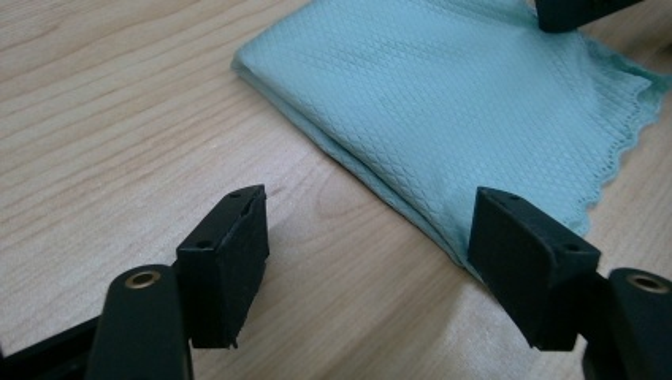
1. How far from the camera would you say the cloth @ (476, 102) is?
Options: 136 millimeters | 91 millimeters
136 millimeters
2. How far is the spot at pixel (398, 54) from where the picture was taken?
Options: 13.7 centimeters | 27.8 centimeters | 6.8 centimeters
13.7 centimeters
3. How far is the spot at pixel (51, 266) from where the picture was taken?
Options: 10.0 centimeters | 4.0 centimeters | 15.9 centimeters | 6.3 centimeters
10.0 centimeters
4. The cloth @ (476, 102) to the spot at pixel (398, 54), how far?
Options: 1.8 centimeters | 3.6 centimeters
3.6 centimeters
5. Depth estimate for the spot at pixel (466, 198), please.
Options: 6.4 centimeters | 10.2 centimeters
10.2 centimeters
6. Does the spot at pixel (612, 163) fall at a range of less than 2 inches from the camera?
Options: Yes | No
No
